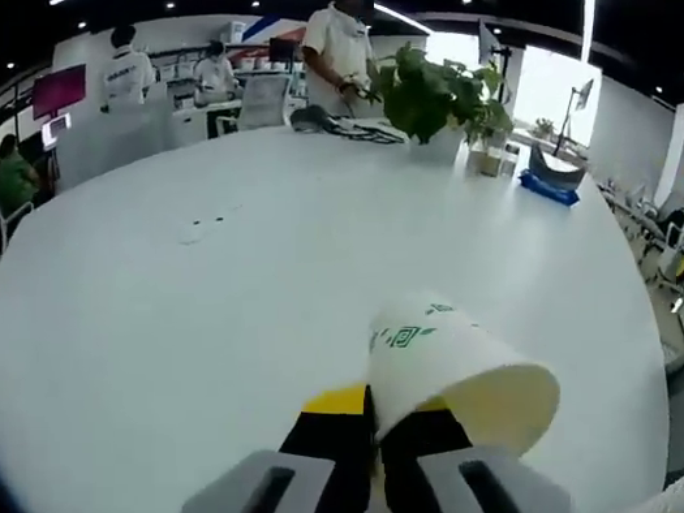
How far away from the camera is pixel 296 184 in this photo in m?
0.462

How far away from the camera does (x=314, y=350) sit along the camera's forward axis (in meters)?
0.196

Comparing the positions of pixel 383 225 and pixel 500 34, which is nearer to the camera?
pixel 383 225

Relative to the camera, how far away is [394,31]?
14.977 feet

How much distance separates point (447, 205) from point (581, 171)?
17.42 inches

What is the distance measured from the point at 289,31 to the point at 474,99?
18.405 feet

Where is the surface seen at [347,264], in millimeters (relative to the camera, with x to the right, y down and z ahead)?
(5, 9, 283)

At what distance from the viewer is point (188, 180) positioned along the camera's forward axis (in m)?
0.481

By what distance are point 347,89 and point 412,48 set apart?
69.4 cm

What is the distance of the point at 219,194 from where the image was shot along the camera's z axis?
1.375ft

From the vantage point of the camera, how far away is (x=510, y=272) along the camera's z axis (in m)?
0.282

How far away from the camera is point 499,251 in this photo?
319 mm

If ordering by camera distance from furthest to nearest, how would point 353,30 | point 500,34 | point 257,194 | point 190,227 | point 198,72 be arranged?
point 500,34 > point 198,72 > point 353,30 > point 257,194 > point 190,227

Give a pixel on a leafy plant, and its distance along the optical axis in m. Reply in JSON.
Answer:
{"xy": [439, 86], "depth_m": 0.501}

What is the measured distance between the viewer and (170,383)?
15.8 centimetres

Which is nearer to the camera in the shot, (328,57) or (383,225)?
(383,225)

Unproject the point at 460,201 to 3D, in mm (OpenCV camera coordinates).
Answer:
(208, -99, 448)

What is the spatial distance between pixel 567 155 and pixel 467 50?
349.8 centimetres

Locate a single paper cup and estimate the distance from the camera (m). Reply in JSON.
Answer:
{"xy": [455, 366], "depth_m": 0.076}
